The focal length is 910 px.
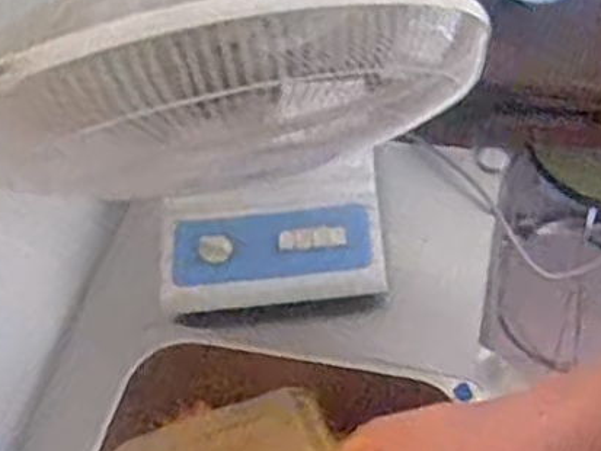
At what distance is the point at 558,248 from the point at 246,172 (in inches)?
41.99

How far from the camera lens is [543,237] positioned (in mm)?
1878

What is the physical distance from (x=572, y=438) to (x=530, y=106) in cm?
83.8

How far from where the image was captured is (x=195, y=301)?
3.223 ft

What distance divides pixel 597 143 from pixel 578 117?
6.6 centimetres

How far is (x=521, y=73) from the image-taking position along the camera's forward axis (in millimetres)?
1106

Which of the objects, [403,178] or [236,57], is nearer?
[236,57]

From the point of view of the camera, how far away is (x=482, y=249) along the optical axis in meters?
1.139

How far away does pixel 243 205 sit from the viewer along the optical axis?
101.5 cm

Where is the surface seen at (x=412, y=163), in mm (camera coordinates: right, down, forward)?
(138, -76, 1106)

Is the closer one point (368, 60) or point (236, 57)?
point (236, 57)

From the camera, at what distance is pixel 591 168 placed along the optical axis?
1231 millimetres

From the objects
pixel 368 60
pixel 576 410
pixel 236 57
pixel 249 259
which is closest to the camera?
pixel 576 410

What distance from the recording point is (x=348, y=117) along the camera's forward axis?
0.951 meters

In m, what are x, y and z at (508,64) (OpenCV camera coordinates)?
(0.258, -0.201, 1.104)

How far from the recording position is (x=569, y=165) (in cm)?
123.5

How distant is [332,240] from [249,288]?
102mm

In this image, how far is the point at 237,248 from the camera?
1.001 m

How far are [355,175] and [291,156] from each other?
8.8 cm

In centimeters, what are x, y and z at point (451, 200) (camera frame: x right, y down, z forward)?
(18.8, -3.2, 111.5)

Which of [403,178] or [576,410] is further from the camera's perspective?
[403,178]

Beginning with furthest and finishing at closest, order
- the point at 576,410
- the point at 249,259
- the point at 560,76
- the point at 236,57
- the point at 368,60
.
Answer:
the point at 560,76 → the point at 249,259 → the point at 368,60 → the point at 236,57 → the point at 576,410
